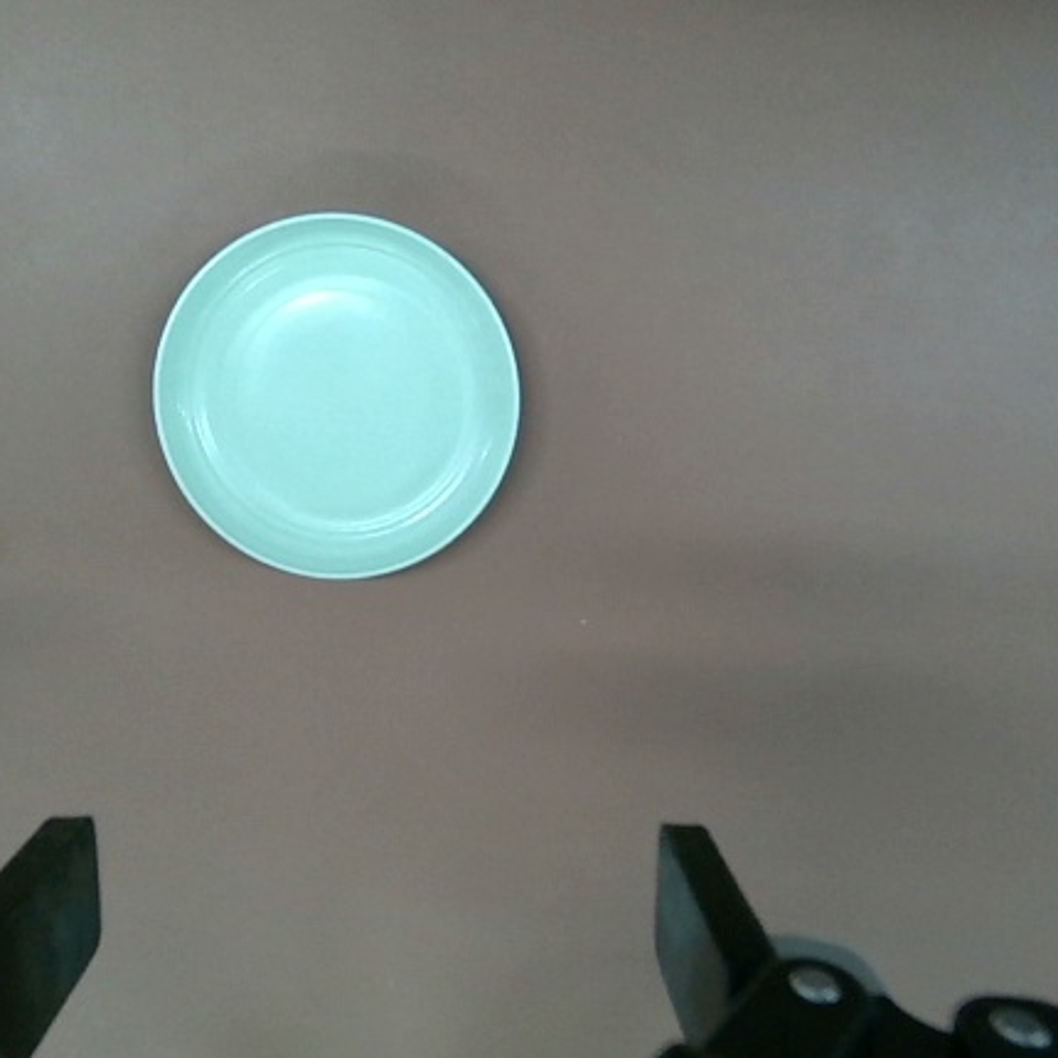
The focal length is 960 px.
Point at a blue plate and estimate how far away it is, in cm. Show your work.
Pixel: (335, 382)
Opposite edges: (156, 396), (517, 396)
Span in the image = 517 − 156 = 361 px
Physical span ≈ 19.8 cm
Distance = focal length × physical span / span in the image = 960 × 19.8 / 361 = 52.7 cm
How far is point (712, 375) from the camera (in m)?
0.540
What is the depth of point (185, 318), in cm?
51.2
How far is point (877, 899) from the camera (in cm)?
60.3
